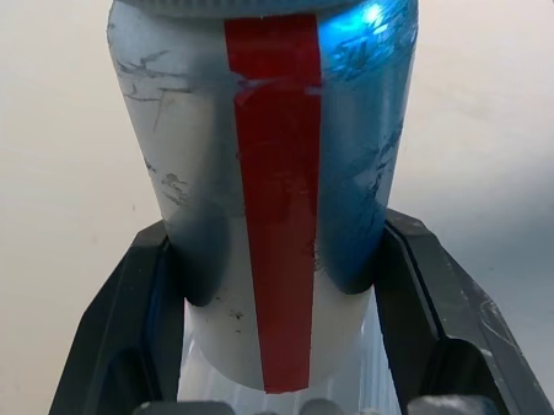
The 3D distance between the point at (261, 120) and the point at (338, 221) comes to 2.8 cm.
The point at (338, 221) has a depth from the camera of 9.3 cm.
The camera is separated from the point at (323, 77) by 7.2 cm.
The depth at the point at (243, 402) is 19.1 cm.
Going straight from the point at (152, 314) to the point at (243, 402) covers 12.0 cm.
The point at (152, 314) has a depth from the camera of 8.7 cm.
The estimated distance from the point at (136, 352) to the point at (306, 182) is 4.0 cm.
